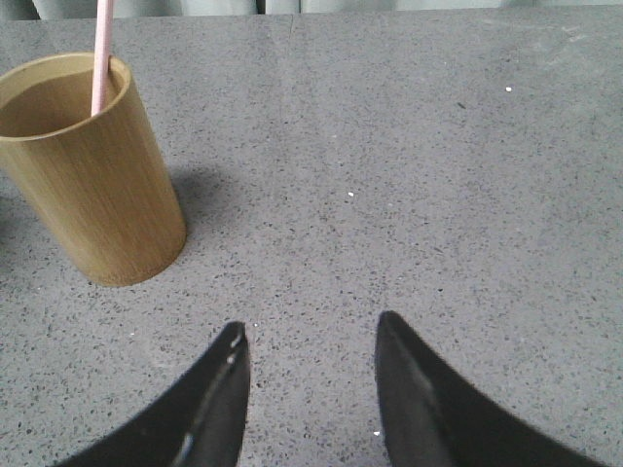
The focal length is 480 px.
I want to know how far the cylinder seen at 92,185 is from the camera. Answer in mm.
Approximately 255 mm.

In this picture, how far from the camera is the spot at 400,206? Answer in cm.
The depth is 36.5 cm.

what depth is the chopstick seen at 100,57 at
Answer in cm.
Depth: 27.1 cm.

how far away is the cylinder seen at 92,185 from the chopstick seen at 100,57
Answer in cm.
Estimated: 7.5 cm.

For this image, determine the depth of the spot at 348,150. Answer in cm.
About 41.1 cm from the camera.

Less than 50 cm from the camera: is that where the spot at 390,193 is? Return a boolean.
true

